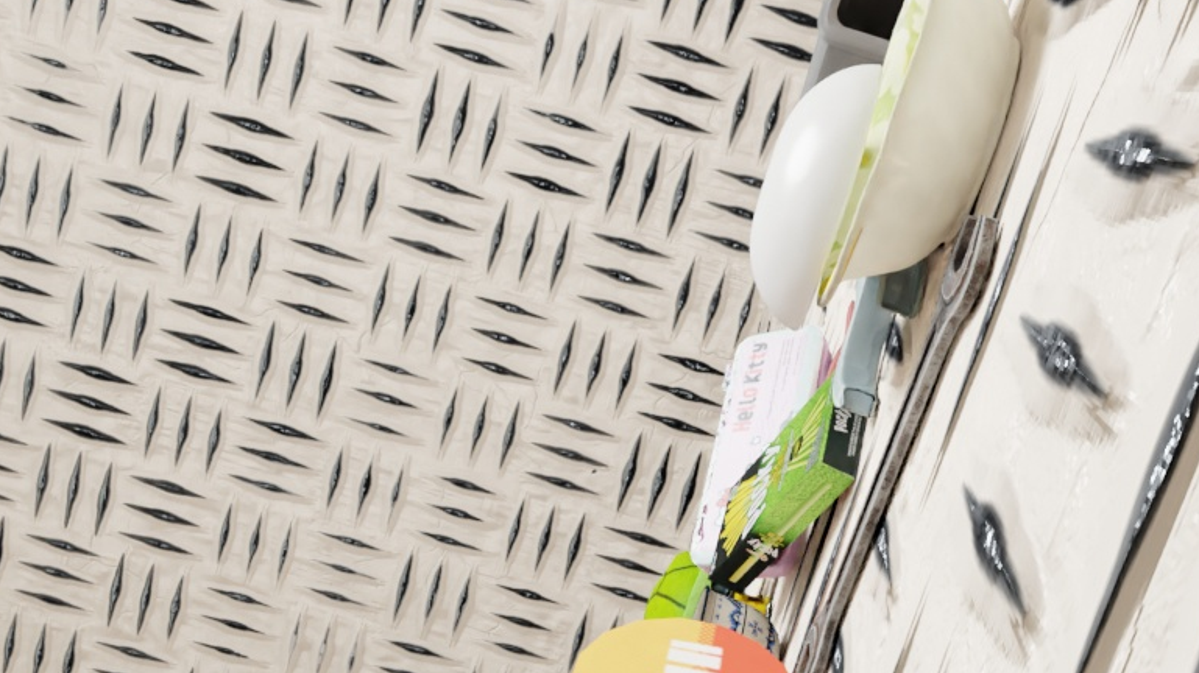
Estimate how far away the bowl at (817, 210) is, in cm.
77.8
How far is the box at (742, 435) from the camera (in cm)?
104.4
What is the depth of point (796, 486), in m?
0.90
